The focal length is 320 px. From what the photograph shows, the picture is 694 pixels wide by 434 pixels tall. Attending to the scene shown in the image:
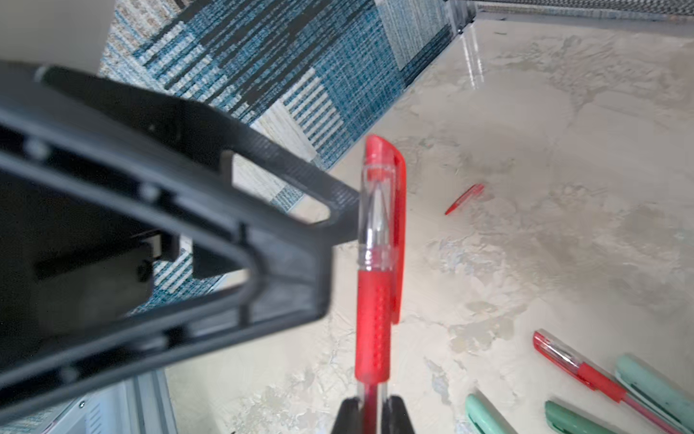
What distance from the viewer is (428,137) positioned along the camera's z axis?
451 millimetres

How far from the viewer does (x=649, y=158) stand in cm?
28.9

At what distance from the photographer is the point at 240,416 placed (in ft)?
1.160

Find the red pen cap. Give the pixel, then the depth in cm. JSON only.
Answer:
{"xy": [377, 190], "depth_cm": 9.2}

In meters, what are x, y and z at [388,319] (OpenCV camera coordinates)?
(0.012, 0.027, 0.089)

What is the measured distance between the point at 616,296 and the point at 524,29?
0.402 m

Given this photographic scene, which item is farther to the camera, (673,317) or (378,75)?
(378,75)

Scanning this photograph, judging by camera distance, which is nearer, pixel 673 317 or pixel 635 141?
pixel 673 317

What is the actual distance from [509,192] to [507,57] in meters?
0.232

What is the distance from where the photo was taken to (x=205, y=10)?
16.70 inches

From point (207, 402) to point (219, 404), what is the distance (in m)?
0.020

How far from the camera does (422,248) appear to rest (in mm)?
357

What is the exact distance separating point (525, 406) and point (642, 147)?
25.8 cm

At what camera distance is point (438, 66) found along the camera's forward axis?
532mm

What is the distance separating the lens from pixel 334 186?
4.90 inches

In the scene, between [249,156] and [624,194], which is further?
[624,194]

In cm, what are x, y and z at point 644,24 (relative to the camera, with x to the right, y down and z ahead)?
(36.0, -21.6, 37.7)

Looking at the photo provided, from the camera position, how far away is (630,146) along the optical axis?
304 millimetres
